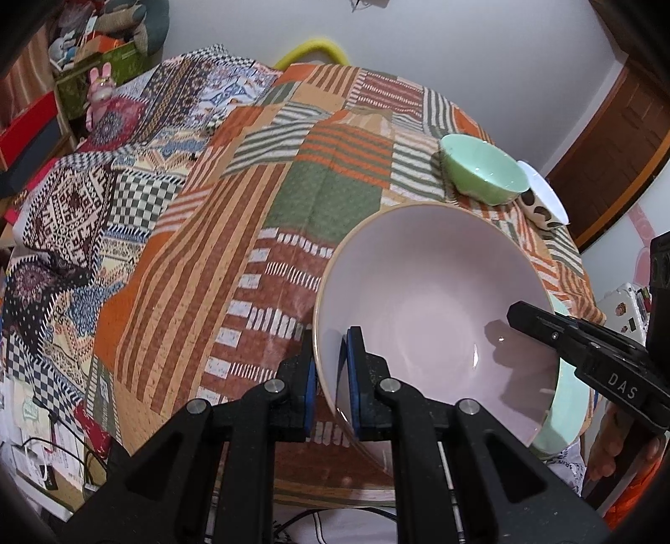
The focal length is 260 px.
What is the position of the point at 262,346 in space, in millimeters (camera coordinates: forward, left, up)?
(168, 51, -52)

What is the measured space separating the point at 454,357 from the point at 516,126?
2.075m

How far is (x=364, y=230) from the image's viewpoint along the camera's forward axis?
0.434 ft

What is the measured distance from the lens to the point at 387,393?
7.2 cm

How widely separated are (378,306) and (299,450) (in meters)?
0.107

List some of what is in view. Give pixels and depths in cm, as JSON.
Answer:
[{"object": "patchwork table", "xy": [268, 196], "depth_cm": 24.7}, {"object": "shared pink bowl", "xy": [423, 293], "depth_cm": 16.1}]

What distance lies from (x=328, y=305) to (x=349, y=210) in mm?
153

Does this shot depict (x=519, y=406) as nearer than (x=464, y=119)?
Yes

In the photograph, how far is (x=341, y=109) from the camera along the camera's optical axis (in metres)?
0.500

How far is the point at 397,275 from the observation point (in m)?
0.154

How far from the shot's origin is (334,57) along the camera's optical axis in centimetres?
102.0

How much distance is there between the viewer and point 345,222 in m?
0.239

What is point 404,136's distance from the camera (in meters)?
0.350

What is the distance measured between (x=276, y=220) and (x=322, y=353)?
0.513 ft

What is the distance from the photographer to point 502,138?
1.460 metres

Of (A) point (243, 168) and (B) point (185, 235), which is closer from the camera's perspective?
(B) point (185, 235)

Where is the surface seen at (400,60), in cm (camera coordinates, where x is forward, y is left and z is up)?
(104.3, -36.2, 117.0)

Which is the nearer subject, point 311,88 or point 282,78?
point 311,88
